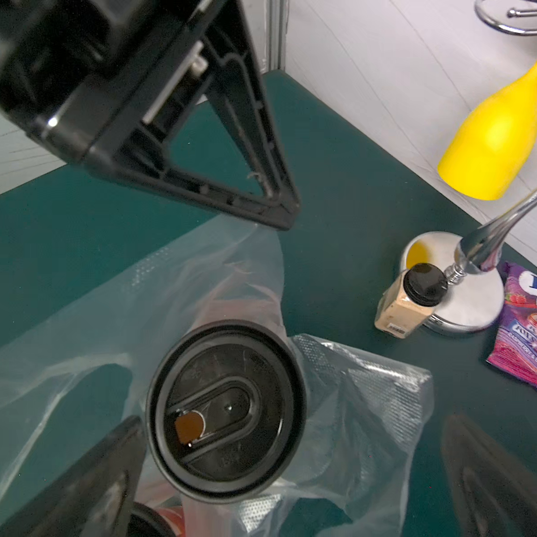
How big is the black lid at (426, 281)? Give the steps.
Real size ≈ 4.4 cm
Edge pixels: (413, 301), (437, 267)
Size in the image = sqrt((437 - 413)^2 + (301 - 267)^2) = 42 px
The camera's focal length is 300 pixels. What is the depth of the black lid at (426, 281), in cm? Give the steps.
Depth = focal length * real size / size in the image = 300 * 4.4 / 42 = 31.4 cm
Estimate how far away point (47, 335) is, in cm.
35.1
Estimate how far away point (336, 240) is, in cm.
46.2
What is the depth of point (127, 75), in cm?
7.8
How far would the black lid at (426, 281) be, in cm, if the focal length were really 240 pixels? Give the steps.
Depth = focal length * real size / size in the image = 240 * 4.4 / 42 = 25.1 cm
